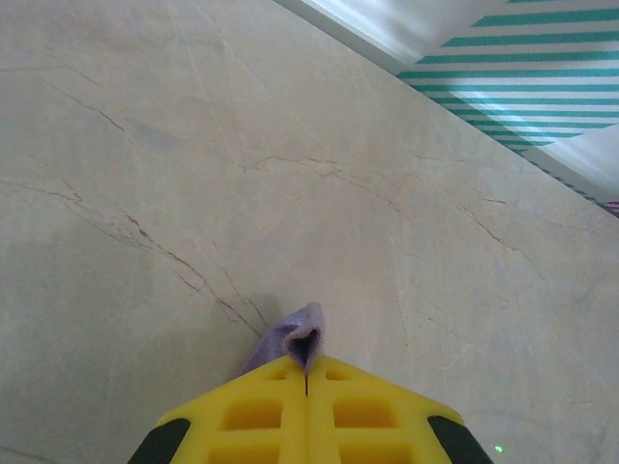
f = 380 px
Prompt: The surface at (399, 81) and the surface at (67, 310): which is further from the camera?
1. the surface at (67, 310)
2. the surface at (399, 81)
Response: 2.

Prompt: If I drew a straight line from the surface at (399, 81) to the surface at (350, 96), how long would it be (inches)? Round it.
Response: 1 inch

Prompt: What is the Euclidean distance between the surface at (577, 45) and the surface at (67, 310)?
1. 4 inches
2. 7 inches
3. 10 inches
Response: 2.

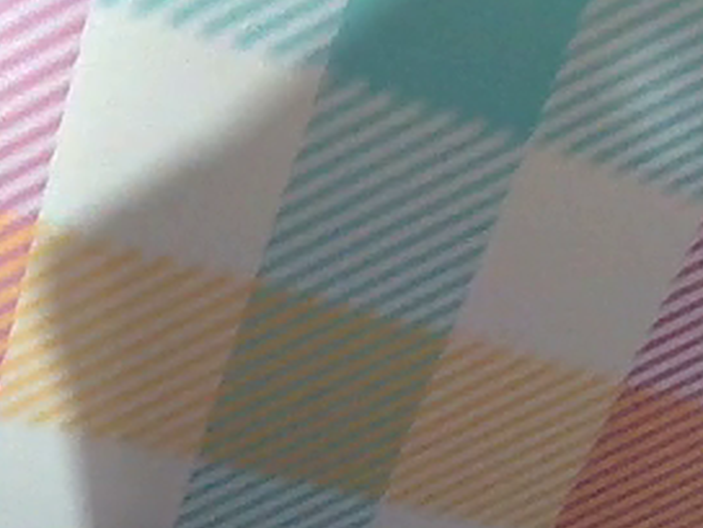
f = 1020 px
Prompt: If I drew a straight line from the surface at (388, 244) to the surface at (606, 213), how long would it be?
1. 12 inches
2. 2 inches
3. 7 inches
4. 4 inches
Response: 4.

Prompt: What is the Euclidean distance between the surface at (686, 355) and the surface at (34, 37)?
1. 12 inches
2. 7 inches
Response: 1.

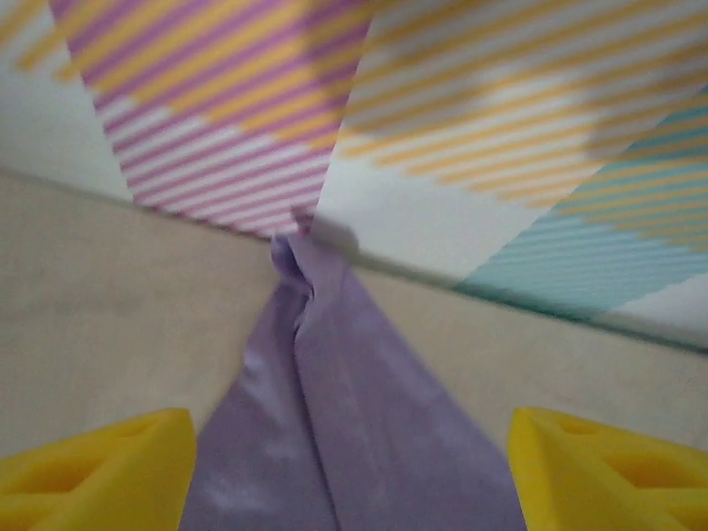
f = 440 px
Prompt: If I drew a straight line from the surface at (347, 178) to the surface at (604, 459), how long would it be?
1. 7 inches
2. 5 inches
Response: 2.

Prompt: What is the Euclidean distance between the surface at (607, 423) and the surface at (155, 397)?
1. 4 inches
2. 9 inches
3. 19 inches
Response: 2.

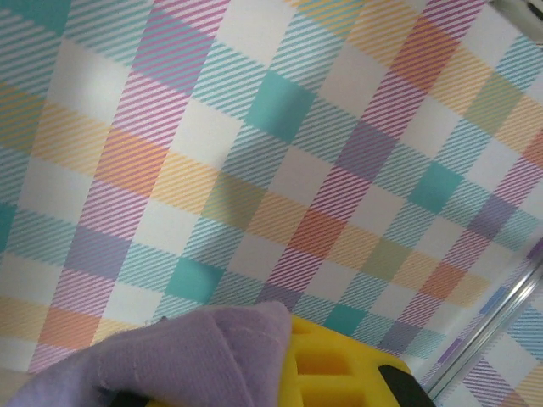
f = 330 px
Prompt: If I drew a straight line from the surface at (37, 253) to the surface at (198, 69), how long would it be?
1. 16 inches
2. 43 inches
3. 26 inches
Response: 1.

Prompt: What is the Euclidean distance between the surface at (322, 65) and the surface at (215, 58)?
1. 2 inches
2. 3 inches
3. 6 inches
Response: 3.

